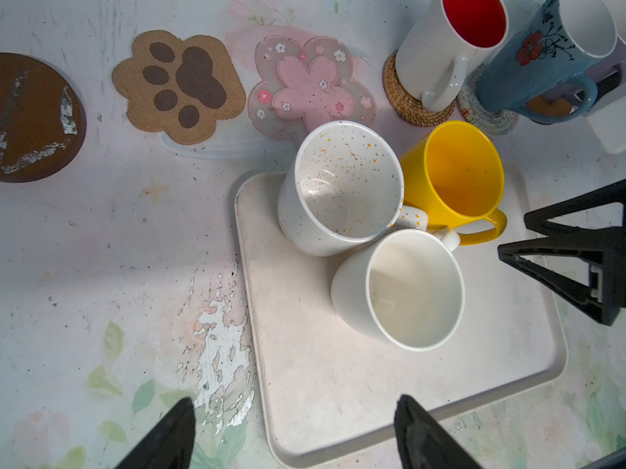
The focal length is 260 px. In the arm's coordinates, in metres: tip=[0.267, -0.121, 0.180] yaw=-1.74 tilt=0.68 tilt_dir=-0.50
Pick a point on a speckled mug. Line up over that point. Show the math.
Speckled mug: pixel (344, 188)
Where the gripper would land: (254, 337)
Error right in the image: about 0.090 m
Error up in the image: about 0.139 m
Image right, in the arm's axes = (cos(yaw), sin(yaw)) = (cos(-1.74), sin(-1.74)) = (-0.168, -0.986)
Image up, in the arm's axes = (-sin(yaw), cos(yaw)) = (0.986, -0.168)
Move = error right * image right + error up * image up = 0.090 * (-0.168, -0.986) + 0.139 * (0.986, -0.168) = (0.122, -0.112) m
Goal = tip + move = (0.267, -0.121) + (0.122, -0.112) = (0.389, -0.233) m
Length of the move = sqrt(0.122^2 + (-0.112)^2) = 0.166 m
Already lined up (within 0.02 m)? 0.166 >= 0.02, so no
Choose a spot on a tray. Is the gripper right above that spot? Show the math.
Tray: pixel (336, 378)
Where the gripper would land: (254, 337)
Error right in the image: about 0.085 m
Error up in the image: about -0.043 m
Image right, in the arm's axes = (cos(yaw), sin(yaw)) = (cos(-1.74), sin(-1.74)) = (-0.168, -0.986)
Image up, in the arm's axes = (-sin(yaw), cos(yaw)) = (0.986, -0.168)
Move = error right * image right + error up * image up = 0.085 * (-0.168, -0.986) + (-0.043) * (0.986, -0.168) = (-0.057, -0.077) m
Goal = tip + move = (0.267, -0.121) + (-0.057, -0.077) = (0.210, -0.198) m
Length of the move = sqrt((-0.057)^2 + (-0.077)^2) = 0.096 m
Lined up (within 0.02 m)? 0.096 >= 0.02, so no
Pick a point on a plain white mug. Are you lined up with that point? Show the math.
Plain white mug: pixel (435, 65)
Where the gripper would land: (254, 337)
Error right in the image: about 0.185 m
Error up in the image: about 0.264 m
Image right, in the arm's axes = (cos(yaw), sin(yaw)) = (cos(-1.74), sin(-1.74)) = (-0.168, -0.986)
Image up, in the arm's axes = (-sin(yaw), cos(yaw)) = (0.986, -0.168)
Move = error right * image right + error up * image up = 0.185 * (-0.168, -0.986) + 0.264 * (0.986, -0.168) = (0.229, -0.227) m
Goal = tip + move = (0.267, -0.121) + (0.229, -0.227) = (0.496, -0.348) m
Length of the move = sqrt(0.229^2 + (-0.227)^2) = 0.322 m
Lined up (within 0.02 m)? 0.322 >= 0.02, so no
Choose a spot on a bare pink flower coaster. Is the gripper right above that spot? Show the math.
Bare pink flower coaster: pixel (307, 93)
Where the gripper would land: (254, 337)
Error right in the image: about 0.056 m
Error up in the image: about 0.252 m
Image right, in the arm's axes = (cos(yaw), sin(yaw)) = (cos(-1.74), sin(-1.74)) = (-0.168, -0.986)
Image up, in the arm's axes = (-sin(yaw), cos(yaw)) = (0.986, -0.168)
Move = error right * image right + error up * image up = 0.056 * (-0.168, -0.986) + 0.252 * (0.986, -0.168) = (0.239, -0.098) m
Goal = tip + move = (0.267, -0.121) + (0.239, -0.098) = (0.506, -0.219) m
Length of the move = sqrt(0.239^2 + (-0.098)^2) = 0.258 m
Lined up (within 0.02 m)? 0.258 >= 0.02, so no
